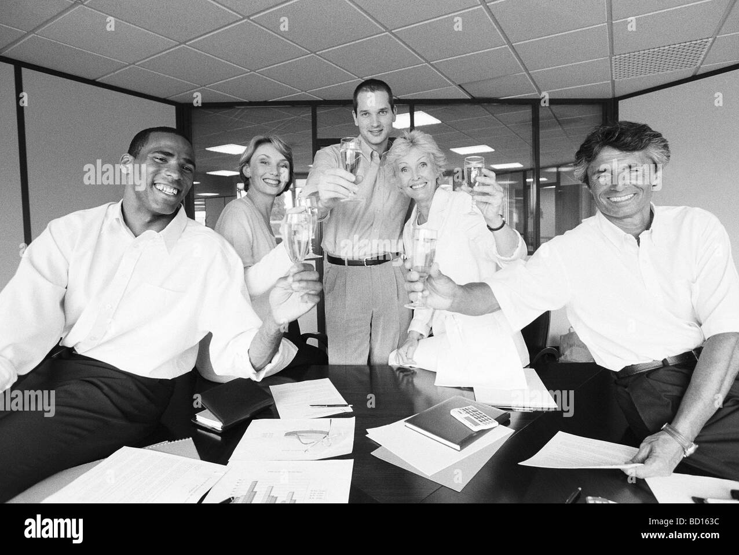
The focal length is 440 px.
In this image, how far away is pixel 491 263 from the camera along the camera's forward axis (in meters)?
2.31

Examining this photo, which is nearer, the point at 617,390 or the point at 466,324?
the point at 617,390

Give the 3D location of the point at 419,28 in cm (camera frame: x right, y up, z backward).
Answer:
(43, 211, -375)

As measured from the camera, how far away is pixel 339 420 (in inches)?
54.2

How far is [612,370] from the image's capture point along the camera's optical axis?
164cm

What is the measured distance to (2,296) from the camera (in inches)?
63.5

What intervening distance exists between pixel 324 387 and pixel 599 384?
1054 millimetres

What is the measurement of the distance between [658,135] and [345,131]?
4.78 meters

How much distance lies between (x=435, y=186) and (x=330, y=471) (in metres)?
1.79

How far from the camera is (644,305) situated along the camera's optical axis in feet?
5.12

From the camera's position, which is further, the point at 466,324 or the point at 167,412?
the point at 466,324

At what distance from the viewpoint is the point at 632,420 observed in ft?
4.54

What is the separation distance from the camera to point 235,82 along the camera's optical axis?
495cm

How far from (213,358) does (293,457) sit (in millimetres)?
753

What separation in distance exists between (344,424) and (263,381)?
54cm

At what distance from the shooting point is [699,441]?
1302mm

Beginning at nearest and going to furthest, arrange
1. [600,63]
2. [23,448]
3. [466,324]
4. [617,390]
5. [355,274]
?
[23,448], [617,390], [466,324], [355,274], [600,63]

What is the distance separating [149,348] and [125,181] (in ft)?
2.35

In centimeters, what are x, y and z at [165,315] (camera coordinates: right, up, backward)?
(-79, -15, -173)

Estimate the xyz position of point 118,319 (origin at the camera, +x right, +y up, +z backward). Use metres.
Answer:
(-0.94, -0.16, -1.67)

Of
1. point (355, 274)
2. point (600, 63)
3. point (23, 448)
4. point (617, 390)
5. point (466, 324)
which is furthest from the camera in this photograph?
point (600, 63)

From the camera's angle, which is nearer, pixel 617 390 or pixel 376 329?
pixel 617 390

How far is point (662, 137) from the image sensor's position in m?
1.63
